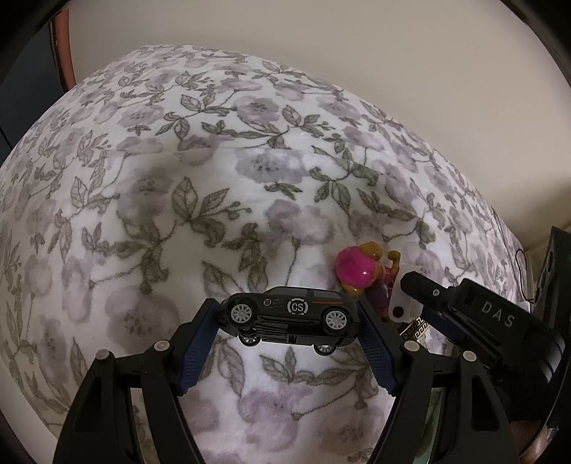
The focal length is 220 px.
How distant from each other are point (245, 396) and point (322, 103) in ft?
1.276

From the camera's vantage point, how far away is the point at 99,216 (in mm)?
158

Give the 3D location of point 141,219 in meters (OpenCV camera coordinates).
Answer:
(-0.131, -0.024, 0.169)

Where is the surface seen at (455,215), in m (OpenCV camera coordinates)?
(0.277, -0.049, 0.276)

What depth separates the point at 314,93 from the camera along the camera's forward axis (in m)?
0.304

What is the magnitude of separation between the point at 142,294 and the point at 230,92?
29.4 cm

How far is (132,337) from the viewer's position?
13.3 cm

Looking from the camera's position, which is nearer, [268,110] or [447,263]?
[447,263]

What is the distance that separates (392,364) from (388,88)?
17.97 inches

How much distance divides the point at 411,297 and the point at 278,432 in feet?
0.508

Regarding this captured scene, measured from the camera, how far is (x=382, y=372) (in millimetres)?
72

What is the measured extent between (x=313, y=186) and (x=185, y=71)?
33.2 cm

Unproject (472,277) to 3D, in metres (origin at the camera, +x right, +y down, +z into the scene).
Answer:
(0.272, 0.047, 0.228)

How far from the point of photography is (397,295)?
0.526ft

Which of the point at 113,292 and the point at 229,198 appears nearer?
the point at 113,292

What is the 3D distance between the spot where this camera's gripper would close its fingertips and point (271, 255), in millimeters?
62

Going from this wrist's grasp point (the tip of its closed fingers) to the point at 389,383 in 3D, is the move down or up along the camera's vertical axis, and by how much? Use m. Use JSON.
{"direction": "down", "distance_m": 0.017}

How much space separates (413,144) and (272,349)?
1.284 ft

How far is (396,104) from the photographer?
12.90 inches

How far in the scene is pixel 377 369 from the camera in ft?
0.256

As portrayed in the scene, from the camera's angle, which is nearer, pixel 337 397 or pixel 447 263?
pixel 337 397

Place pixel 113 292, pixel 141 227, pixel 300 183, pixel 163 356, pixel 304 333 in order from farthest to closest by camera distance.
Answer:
pixel 300 183
pixel 141 227
pixel 113 292
pixel 304 333
pixel 163 356

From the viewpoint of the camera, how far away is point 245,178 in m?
0.207

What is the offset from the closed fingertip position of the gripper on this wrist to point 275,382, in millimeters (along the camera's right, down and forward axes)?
(-7, 73, 17)

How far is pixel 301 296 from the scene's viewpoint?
10.3cm

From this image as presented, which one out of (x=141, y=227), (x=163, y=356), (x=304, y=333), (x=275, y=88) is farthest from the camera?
(x=275, y=88)

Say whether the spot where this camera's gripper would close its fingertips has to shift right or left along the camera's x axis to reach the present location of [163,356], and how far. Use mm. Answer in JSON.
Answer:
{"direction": "left", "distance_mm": 45}
